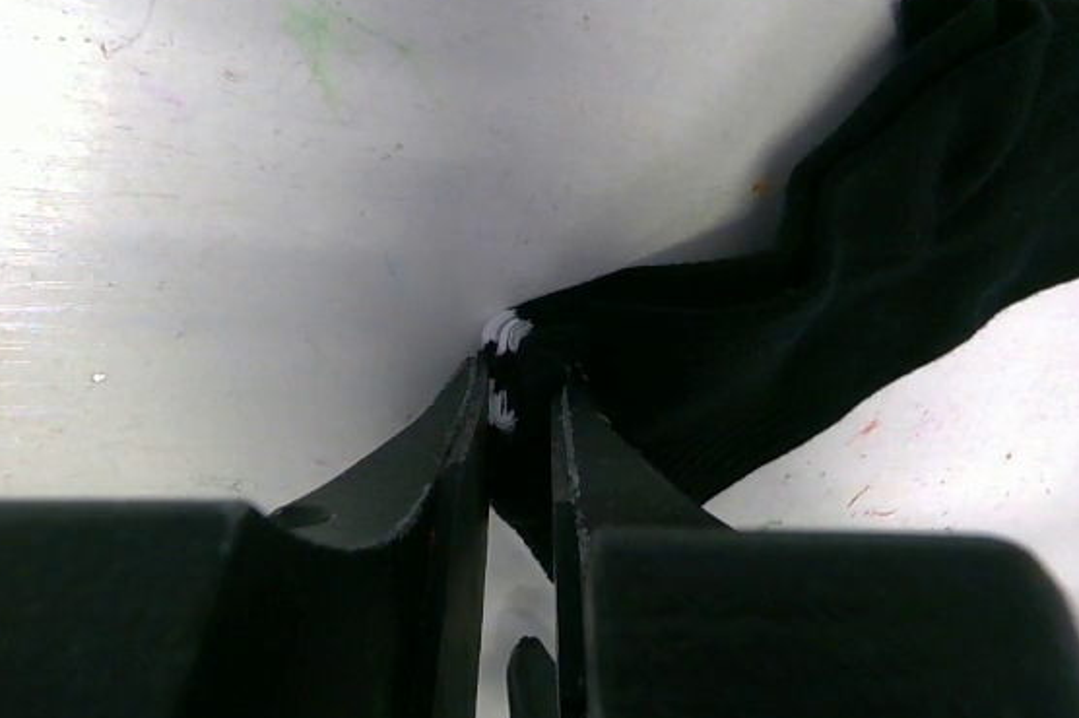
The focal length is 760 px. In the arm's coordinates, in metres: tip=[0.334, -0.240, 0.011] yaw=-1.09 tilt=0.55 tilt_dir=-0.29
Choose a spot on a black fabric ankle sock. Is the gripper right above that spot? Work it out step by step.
Black fabric ankle sock: pixel (1010, 163)
Where the gripper would land: (525, 376)
Gap right in the image ~ 0.112 m
Gap up in the image ~ 0.032 m
Image right, in the arm's axes = (cos(yaw), sin(yaw)) = (cos(-1.09), sin(-1.09)) = (0.462, -0.887)
Image up, in the arm's axes = (-sin(yaw), cos(yaw)) = (0.887, 0.462)
Move = gap right * image right + gap up * image up = 0.112 * (0.462, -0.887) + 0.032 * (0.887, 0.462) = (0.080, -0.085) m
Target = tip + move = (0.334, -0.240) + (0.080, -0.085) = (0.414, -0.325) m
Distance to move = sqrt(0.080**2 + (-0.085)**2) = 0.117 m
Lined up (within 0.02 m)? 0.117 >= 0.02, so no
